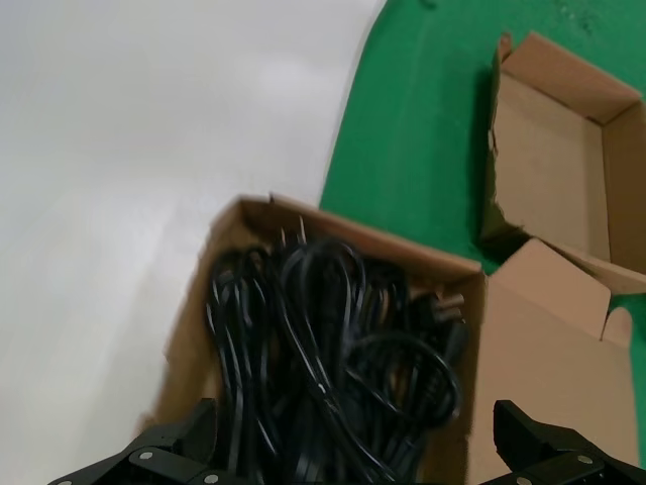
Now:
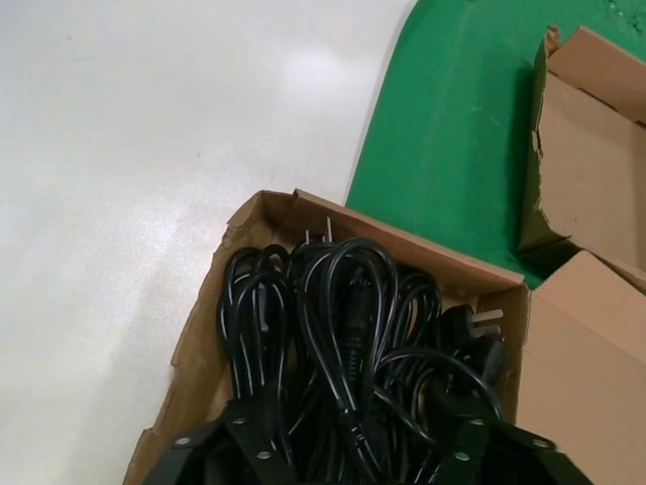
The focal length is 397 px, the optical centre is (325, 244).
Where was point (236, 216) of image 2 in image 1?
[217, 220]
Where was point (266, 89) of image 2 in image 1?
[242, 99]
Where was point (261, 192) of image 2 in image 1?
[240, 197]
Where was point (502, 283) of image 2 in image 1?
[462, 271]
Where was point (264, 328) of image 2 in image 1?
[248, 321]
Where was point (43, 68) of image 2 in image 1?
[30, 87]
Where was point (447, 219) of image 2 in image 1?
[413, 214]
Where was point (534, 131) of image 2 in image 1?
[490, 131]
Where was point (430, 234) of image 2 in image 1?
[398, 229]
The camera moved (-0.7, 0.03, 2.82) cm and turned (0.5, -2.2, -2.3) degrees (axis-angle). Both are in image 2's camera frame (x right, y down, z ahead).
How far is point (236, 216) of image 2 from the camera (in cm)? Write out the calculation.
In image 1: (217, 220)
Lens distortion: small
With the camera's turn undone = (217, 220) rotated by (-0.5, 2.2, 2.3) degrees = (234, 220)
Shift in y = 220 - 216 = 4 px, too small to triangulate
Estimated depth ~ 25.1 cm
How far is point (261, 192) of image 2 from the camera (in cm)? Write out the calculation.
In image 1: (240, 197)
Lens distortion: small
With the camera's turn undone = (240, 197) rotated by (-0.5, 2.2, 2.3) degrees = (258, 198)
Shift in y = 198 - 192 = 6 px, too small to triangulate
Estimated depth ~ 26.2 cm
